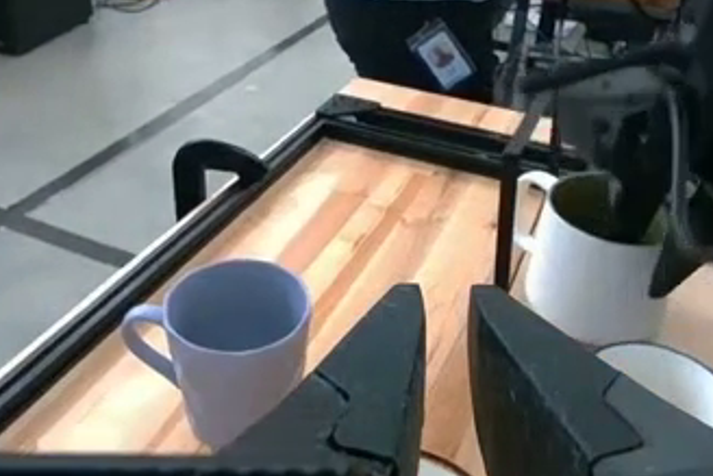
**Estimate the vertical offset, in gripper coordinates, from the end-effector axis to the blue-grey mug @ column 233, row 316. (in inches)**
down: 7.0 in

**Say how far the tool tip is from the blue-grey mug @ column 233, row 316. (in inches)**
14.9 in

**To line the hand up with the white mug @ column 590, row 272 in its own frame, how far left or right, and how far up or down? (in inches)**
right: 4.6 in / down: 5.7 in

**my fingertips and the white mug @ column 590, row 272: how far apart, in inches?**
14.3 in

